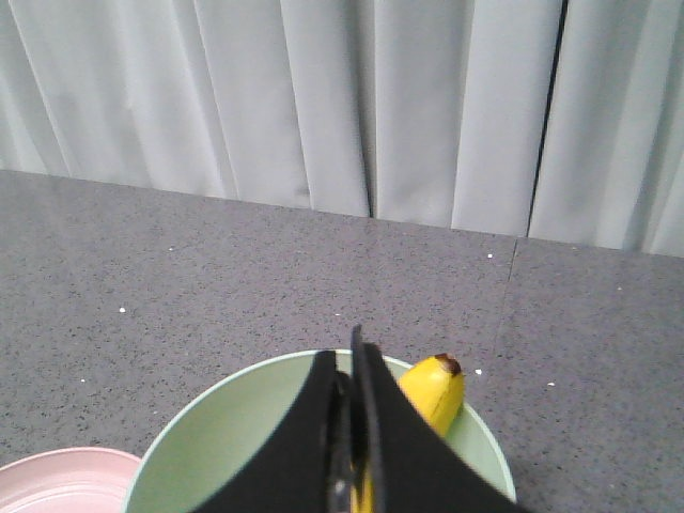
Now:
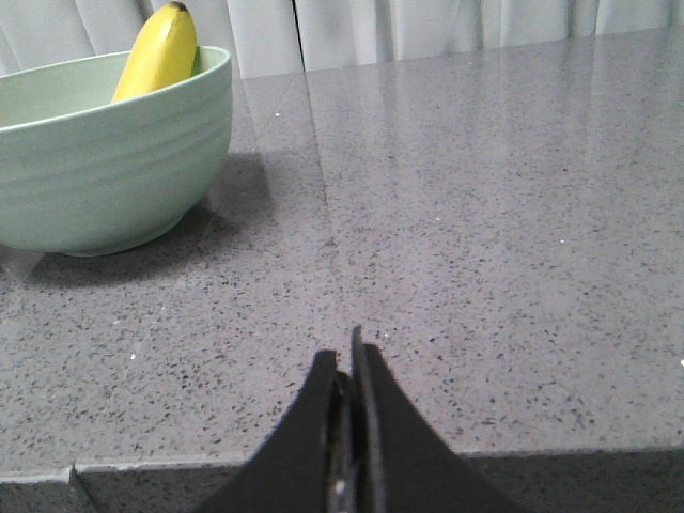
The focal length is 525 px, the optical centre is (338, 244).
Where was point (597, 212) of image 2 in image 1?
out of view
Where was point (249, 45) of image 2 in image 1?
[470, 200]
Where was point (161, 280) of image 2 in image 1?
out of view
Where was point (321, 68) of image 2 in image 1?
[548, 240]
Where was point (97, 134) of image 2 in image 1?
out of view
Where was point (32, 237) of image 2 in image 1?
out of view
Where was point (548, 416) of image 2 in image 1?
out of view
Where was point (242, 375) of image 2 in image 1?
out of view
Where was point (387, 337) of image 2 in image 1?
out of view
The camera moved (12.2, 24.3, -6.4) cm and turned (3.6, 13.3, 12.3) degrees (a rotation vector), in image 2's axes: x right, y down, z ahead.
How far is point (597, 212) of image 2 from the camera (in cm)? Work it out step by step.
Same point in image 1: out of view, so can't triangulate
Estimated depth ≈ 30.1 cm
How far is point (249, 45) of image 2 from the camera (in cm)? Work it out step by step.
Same point in image 1: (470, 200)
Lens distortion: small
Corrected for the turn = (470, 200) rotated by (-3.6, -13.3, -12.3) degrees = (338, 220)
Disparity in y = 220 − 45 = 175 px
Pixels from centre = 220 − 244 = -24 px
Depth = (focal length × move down − pixels from centre × move ahead) / disparity = (525 × 24.3 − (-24) × (-6.4)) / 175 = (12757.5 − 153.6) / 175 = 12603.9 / 175 = 72.0 cm
